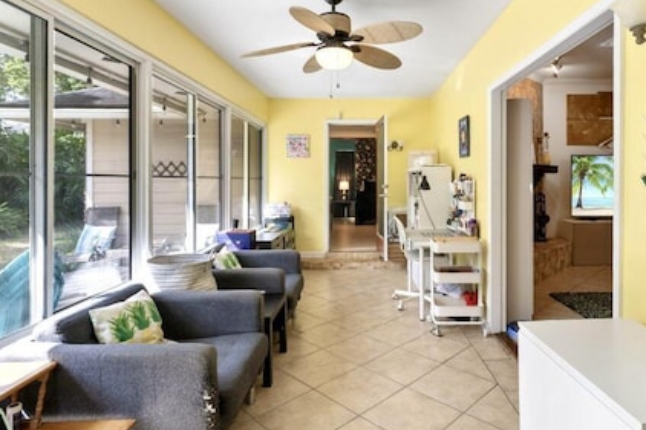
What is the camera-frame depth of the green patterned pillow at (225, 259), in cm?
324.2
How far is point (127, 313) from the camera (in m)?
2.000
